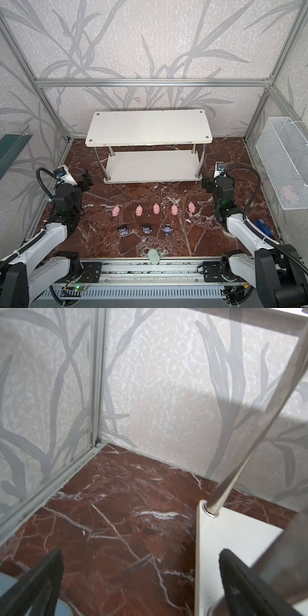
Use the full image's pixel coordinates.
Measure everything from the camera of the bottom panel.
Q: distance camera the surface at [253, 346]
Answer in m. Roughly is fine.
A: I'd estimate 0.39 m.
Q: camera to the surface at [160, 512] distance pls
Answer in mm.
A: Depth: 381 mm.
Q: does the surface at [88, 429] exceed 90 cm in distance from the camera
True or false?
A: false
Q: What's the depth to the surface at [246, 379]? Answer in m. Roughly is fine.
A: That's 0.42 m.
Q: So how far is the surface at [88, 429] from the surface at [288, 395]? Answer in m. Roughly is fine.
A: It's about 0.51 m.
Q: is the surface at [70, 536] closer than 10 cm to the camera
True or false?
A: false
